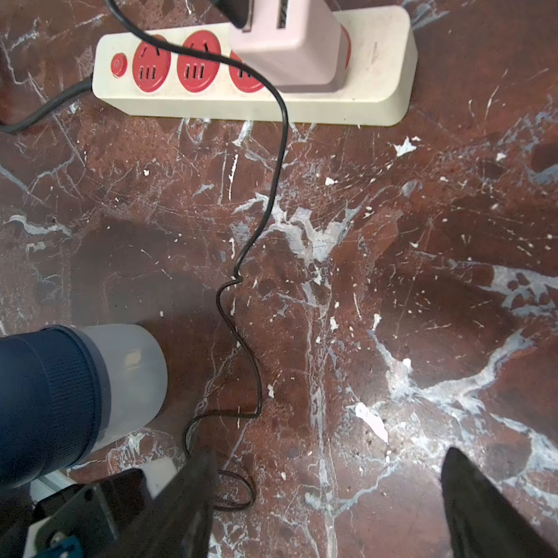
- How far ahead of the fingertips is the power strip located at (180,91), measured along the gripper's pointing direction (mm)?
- About 187 millimetres, forward only.
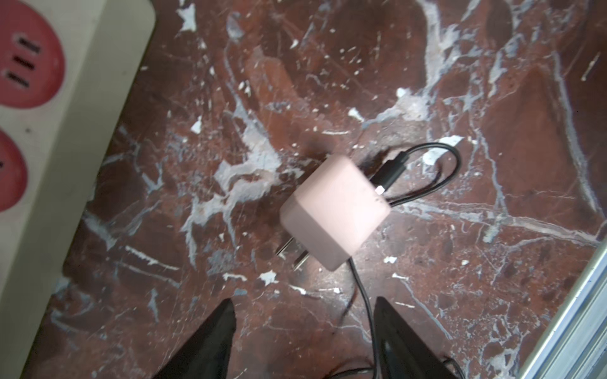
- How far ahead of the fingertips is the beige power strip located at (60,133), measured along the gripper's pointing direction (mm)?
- About 25 millimetres, forward only.
